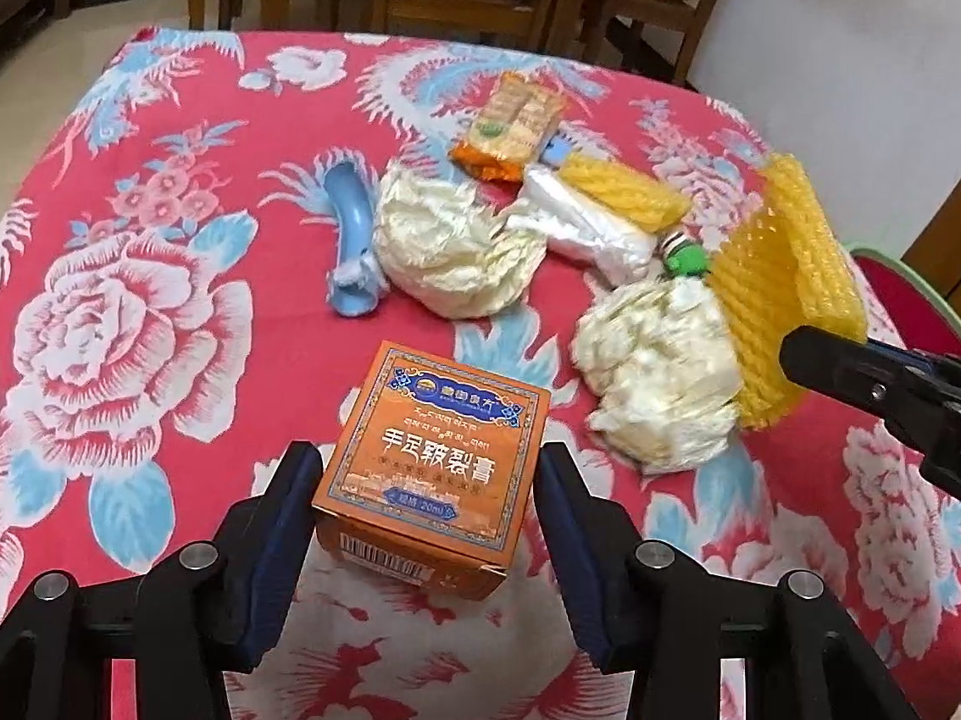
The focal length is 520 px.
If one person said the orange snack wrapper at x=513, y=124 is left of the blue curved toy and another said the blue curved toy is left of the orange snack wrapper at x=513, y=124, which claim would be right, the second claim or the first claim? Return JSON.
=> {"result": "the second claim"}
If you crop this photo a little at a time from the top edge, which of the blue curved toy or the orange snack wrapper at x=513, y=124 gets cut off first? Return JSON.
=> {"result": "the orange snack wrapper"}
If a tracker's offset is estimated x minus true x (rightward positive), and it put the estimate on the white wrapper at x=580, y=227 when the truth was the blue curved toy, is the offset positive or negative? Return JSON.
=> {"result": "positive"}
